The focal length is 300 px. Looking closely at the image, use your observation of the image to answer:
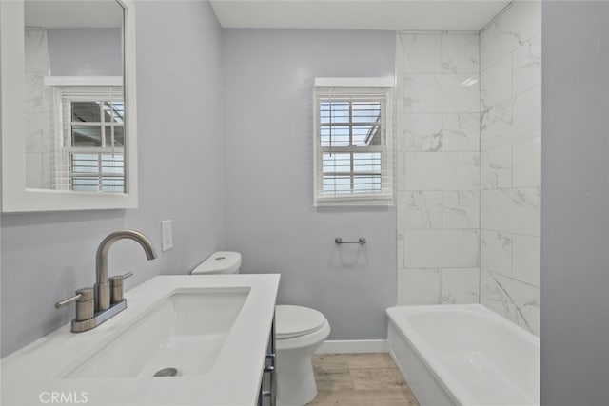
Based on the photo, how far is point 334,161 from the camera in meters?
2.31

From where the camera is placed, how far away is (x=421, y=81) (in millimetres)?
2322

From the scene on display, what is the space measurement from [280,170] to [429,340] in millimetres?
1717

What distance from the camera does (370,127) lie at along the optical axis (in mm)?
2305

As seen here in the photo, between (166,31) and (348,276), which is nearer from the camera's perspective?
(166,31)

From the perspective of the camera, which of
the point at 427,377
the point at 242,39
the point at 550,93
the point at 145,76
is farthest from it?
the point at 242,39

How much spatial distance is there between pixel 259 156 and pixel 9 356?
6.06ft

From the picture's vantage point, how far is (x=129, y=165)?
1012 millimetres

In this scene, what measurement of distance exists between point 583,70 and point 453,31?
2328 millimetres

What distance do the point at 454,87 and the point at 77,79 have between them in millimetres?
2435

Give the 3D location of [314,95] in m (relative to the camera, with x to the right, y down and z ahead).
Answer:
(0.08, -0.83, 2.28)

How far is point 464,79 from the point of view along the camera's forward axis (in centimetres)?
233

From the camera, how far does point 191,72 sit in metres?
1.65

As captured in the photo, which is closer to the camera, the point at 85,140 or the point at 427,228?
the point at 85,140

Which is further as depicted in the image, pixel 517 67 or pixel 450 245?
pixel 450 245

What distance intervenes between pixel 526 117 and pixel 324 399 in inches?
84.9

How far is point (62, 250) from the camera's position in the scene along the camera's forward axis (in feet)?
2.47

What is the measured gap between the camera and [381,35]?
7.59ft

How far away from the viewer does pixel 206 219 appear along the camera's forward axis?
1.89 metres

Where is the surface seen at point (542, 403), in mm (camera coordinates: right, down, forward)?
(441, 371, 546)

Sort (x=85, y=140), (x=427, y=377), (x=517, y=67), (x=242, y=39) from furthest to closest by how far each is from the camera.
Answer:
1. (x=242, y=39)
2. (x=517, y=67)
3. (x=427, y=377)
4. (x=85, y=140)

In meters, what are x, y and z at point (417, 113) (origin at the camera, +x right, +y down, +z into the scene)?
(0.89, -0.70, 2.33)

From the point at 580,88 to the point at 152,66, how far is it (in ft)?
4.46
